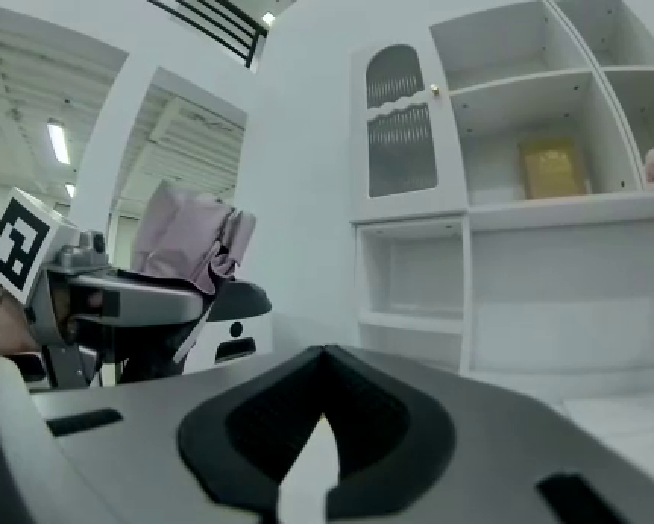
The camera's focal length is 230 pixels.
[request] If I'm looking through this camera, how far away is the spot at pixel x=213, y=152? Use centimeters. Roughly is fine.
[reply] 253
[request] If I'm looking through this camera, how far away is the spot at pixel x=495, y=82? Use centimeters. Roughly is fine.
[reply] 38
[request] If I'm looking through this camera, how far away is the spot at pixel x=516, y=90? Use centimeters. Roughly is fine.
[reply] 38
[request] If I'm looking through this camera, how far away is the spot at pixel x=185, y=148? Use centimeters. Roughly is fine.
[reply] 236
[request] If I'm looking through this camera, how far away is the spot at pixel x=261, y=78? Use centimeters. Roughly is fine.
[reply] 153
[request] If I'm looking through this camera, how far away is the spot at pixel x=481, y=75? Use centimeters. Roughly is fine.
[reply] 58
